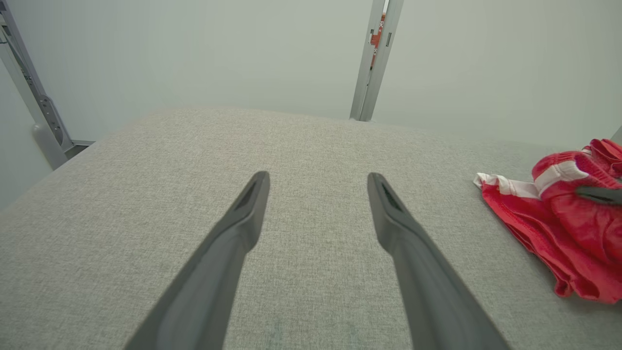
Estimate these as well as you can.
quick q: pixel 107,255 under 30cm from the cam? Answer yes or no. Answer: Yes
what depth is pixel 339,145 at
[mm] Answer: 350mm
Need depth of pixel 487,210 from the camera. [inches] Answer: 10.4in
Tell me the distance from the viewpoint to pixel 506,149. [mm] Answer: 413mm
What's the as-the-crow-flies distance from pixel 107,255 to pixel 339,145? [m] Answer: 0.284m
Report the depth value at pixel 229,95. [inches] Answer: 28.7in
